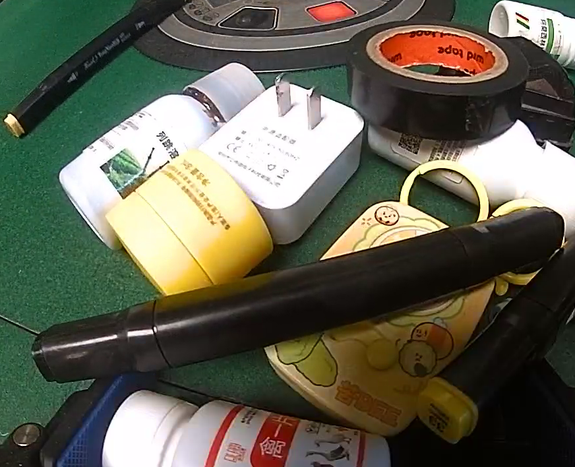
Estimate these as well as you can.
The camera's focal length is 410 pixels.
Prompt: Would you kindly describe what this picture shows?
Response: The picture shows a cluttered green surface with black markers, white bottles, a roll of black tape, a white plug adapter, a round yellow container and a yellow cartoon-printed item with a ring.

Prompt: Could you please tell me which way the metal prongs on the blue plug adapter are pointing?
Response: The plug adapter is actually white rather than blue, and its metal prongs point upward.

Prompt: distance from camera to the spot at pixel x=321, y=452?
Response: about 3.1 in

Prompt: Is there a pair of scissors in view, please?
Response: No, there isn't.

